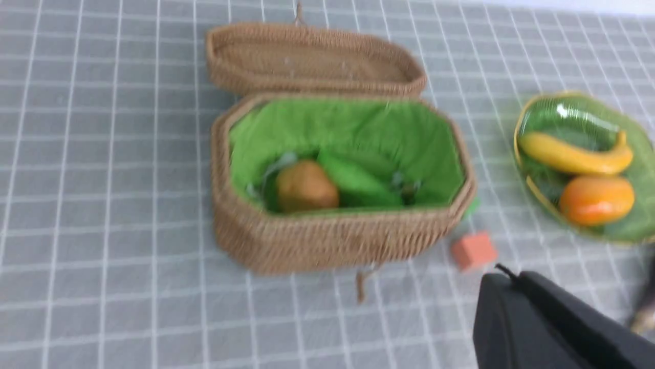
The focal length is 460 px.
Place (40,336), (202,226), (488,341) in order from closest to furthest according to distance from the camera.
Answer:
1. (488,341)
2. (40,336)
3. (202,226)

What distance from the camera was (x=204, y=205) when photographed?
0.54 meters

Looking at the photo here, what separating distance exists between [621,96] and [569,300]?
866 millimetres

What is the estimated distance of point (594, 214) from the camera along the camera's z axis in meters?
0.58

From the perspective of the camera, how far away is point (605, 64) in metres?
0.84

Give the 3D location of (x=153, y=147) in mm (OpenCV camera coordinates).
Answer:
(-216, -51, 563)

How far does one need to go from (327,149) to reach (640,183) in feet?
1.55

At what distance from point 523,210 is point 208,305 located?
0.43 m

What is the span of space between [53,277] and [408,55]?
486mm

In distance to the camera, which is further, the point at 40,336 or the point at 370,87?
the point at 370,87

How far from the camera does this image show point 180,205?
537 mm

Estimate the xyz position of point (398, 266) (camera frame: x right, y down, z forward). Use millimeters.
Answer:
(81, 93, 561)

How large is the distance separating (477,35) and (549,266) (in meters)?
0.41

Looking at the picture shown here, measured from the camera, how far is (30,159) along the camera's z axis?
52.3cm

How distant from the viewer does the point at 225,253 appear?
1.707 feet

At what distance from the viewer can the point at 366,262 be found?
0.52m

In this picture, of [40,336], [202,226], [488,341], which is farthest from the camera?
[202,226]

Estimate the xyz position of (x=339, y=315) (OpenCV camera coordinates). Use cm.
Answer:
(0.9, 14.0, 51.6)

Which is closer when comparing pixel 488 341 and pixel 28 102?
pixel 488 341

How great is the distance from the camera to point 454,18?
80.4cm

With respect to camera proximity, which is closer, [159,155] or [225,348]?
[225,348]

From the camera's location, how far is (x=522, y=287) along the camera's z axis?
4.09 inches

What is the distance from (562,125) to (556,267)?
23.7 cm
